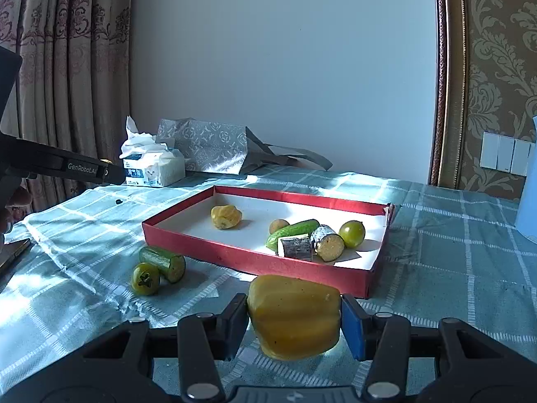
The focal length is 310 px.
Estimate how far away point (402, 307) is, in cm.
28.6
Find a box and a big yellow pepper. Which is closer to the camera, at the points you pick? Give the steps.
Box: pixel (255, 259), depth: about 32.8 cm
Big yellow pepper: pixel (294, 316), depth: about 12.0 cm
Comparison: 12.0 < 32.8
Answer: big yellow pepper
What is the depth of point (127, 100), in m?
1.16
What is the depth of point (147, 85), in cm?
111.9
